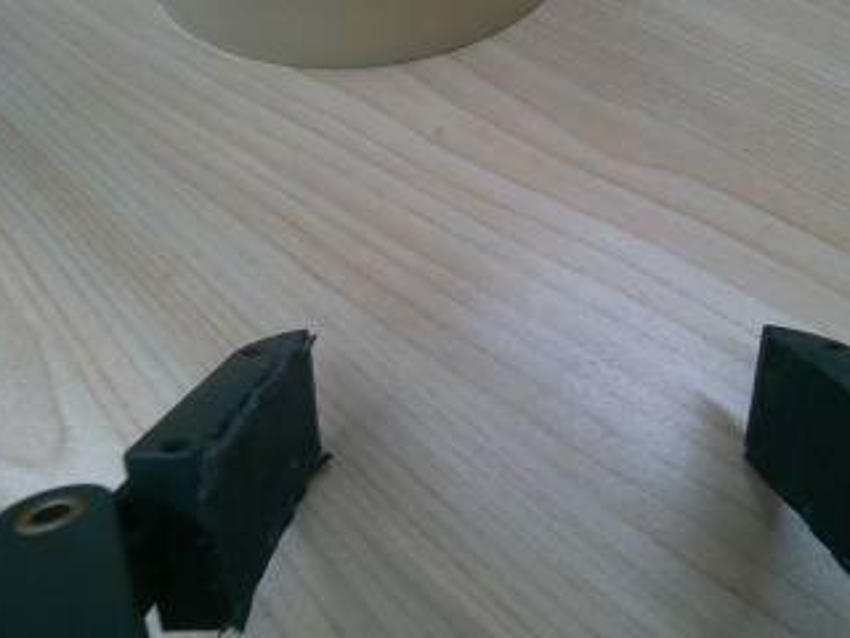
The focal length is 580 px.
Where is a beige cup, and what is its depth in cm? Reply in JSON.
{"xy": [290, 33], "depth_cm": 14.7}
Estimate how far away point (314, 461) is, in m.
0.10
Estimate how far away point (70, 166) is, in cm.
13.7
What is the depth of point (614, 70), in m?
0.15
